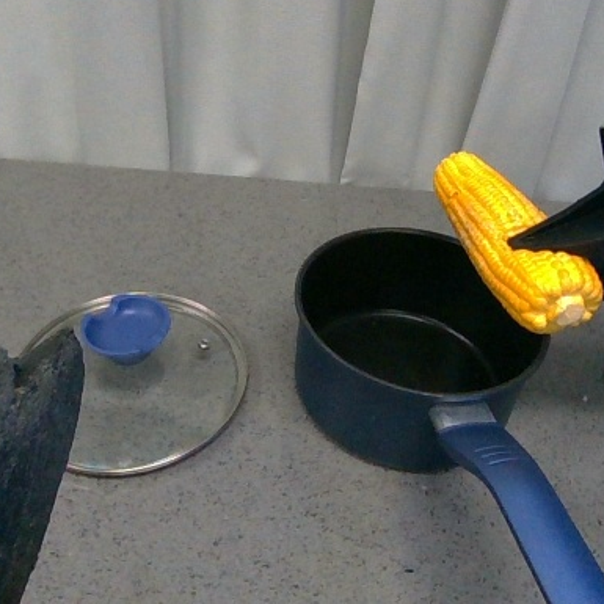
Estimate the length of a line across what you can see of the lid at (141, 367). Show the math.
Real size ≈ 12.5 cm
Opposite edges: (118, 295), (172, 464)
Apparent size = √((172 - 118)² + (464 - 295)²) = 177 px
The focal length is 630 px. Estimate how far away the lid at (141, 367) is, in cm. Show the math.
Distance = focal length × real size / apparent size = 630 × 12.5 / 177 = 44.5 cm
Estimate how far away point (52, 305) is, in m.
0.525
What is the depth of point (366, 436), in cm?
39.4
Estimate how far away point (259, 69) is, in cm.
65.0
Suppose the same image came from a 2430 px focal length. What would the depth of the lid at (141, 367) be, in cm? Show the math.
Distance = focal length × real size / apparent size = 2430 × 12.5 / 177 = 171.6 cm
